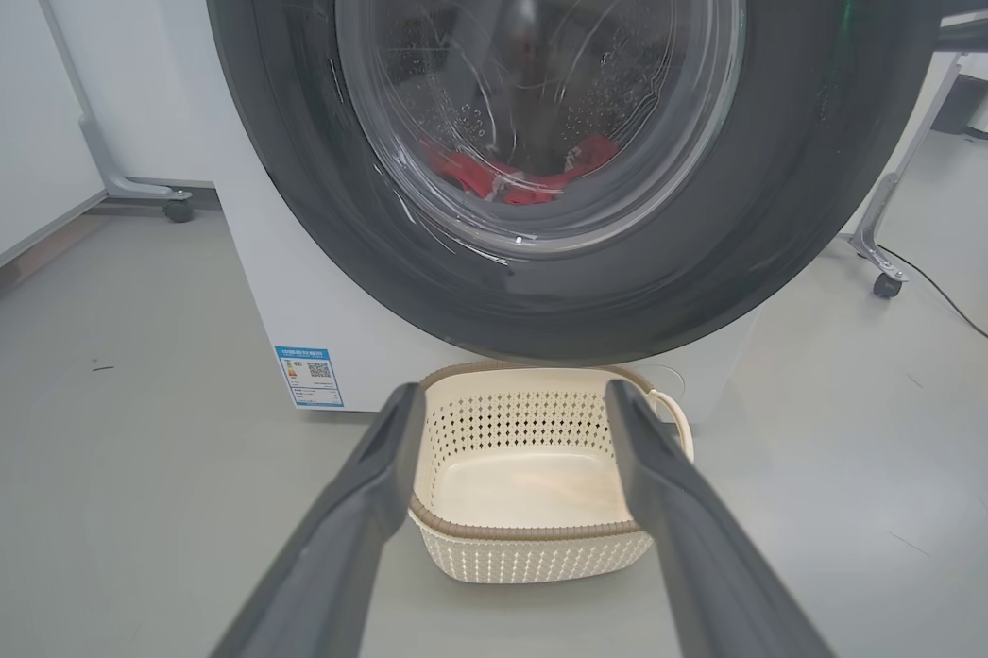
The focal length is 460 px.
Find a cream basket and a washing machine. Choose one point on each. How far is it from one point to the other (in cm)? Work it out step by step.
Cream basket: at (518, 513), depth ≈ 48.4 cm
Washing machine: at (538, 165), depth ≈ 41.0 cm
Gap in the image plane ≈ 34.3 cm
Depth gap = 48.4 - 41.0 = 7.4 cm
Straight-line distance = √(gap in the image plane² + depth gap²) = √(34.3² + 7.4²) = 35.1 cm
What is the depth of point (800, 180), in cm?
31.2
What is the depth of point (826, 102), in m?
0.286
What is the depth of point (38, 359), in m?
0.578
